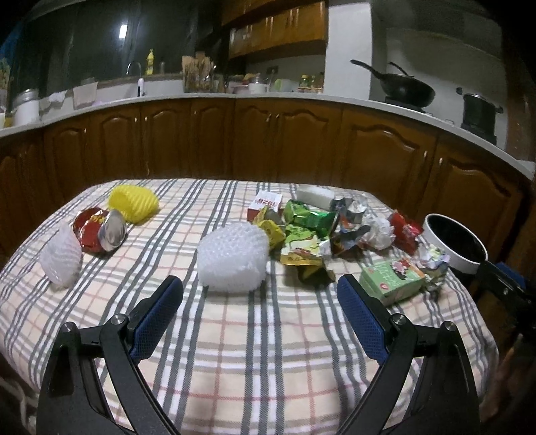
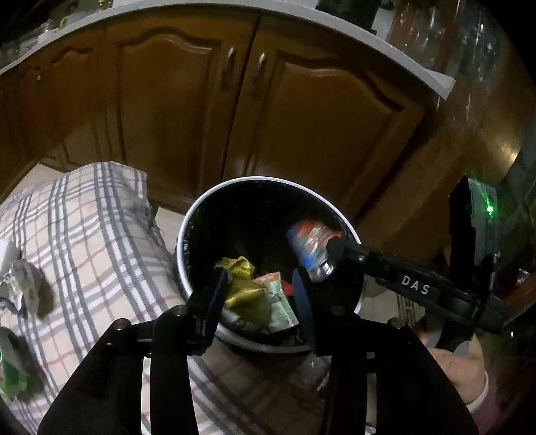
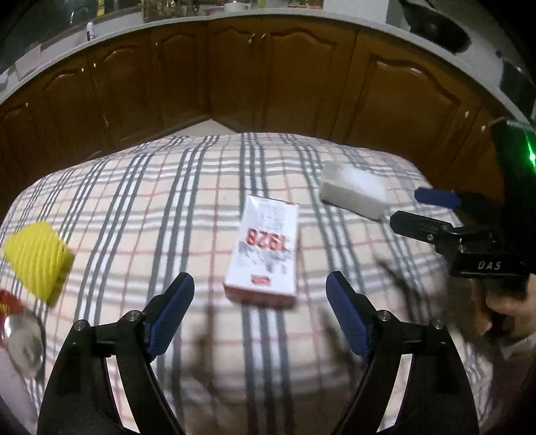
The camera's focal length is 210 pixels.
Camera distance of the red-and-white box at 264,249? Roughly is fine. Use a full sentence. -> Along the camera's viewing axis, the red-and-white box at 264,249 is 152 millimetres out.
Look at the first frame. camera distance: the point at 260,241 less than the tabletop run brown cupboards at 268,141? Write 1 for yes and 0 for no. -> 1
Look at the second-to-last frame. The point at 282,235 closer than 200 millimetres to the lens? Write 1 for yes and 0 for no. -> 0
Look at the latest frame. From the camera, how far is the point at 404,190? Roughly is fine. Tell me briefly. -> The point at 404,190 sits 245 millimetres from the camera.
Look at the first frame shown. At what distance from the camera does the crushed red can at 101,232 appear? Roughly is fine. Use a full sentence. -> By my estimate, the crushed red can at 101,232 is 227 millimetres from the camera.
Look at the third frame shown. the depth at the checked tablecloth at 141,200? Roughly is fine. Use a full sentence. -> The picture puts the checked tablecloth at 141,200 at a depth of 209 millimetres.
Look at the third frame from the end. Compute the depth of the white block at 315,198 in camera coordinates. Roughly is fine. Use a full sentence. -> The estimated depth of the white block at 315,198 from the camera is 417 millimetres.
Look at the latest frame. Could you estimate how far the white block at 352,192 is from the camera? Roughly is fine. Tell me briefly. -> The white block at 352,192 sits 199 millimetres from the camera.
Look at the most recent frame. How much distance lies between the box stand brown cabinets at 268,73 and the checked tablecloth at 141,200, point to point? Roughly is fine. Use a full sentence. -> The distance from the box stand brown cabinets at 268,73 to the checked tablecloth at 141,200 is 887 millimetres.
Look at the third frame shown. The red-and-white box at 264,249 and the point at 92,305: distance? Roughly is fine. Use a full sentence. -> The Euclidean distance from the red-and-white box at 264,249 to the point at 92,305 measures 165 millimetres.
